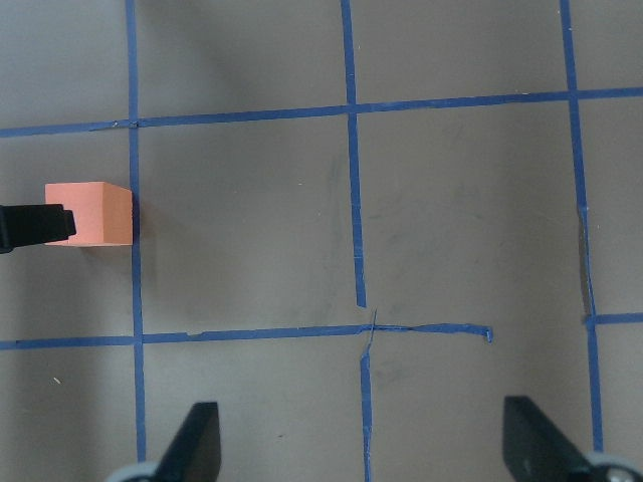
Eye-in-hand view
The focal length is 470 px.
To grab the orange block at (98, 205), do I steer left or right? Hmm, left.
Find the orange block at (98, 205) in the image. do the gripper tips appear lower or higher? The gripper tips are lower in the image.
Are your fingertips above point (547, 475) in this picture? Yes.
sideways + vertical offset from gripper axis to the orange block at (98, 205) Move 9.2in left and 2.5in up.
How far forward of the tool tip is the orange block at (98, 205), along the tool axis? 11.9in in the pointing direction.
